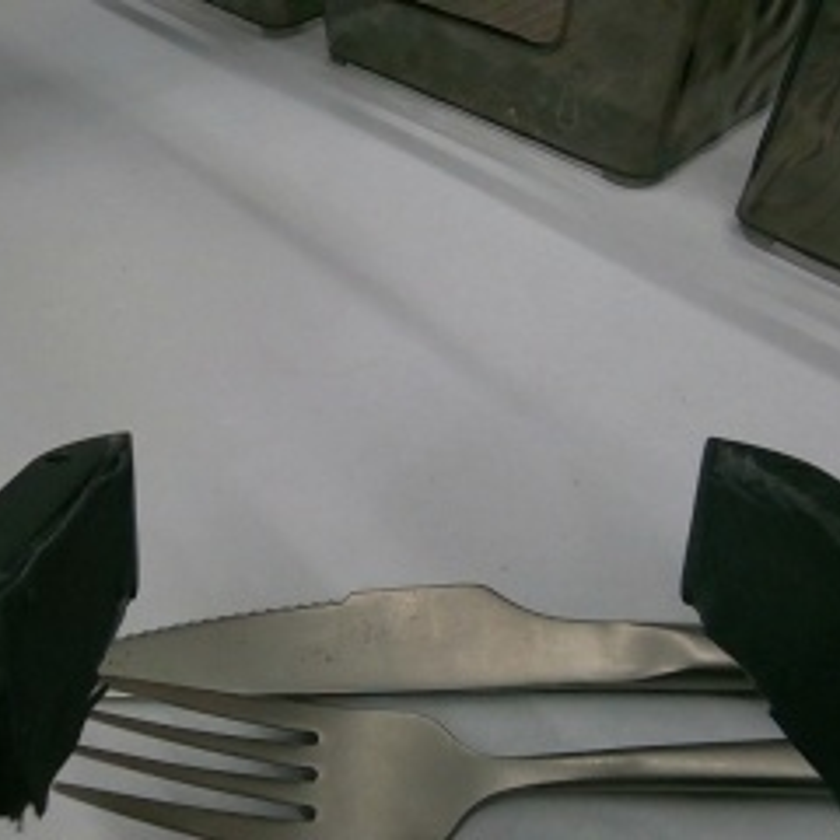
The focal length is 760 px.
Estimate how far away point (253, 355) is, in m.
0.193
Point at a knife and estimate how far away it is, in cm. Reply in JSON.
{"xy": [421, 638], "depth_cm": 13.7}
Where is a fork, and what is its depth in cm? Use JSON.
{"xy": [390, 782], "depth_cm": 12.1}
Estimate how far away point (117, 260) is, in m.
0.226
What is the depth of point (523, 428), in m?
0.168
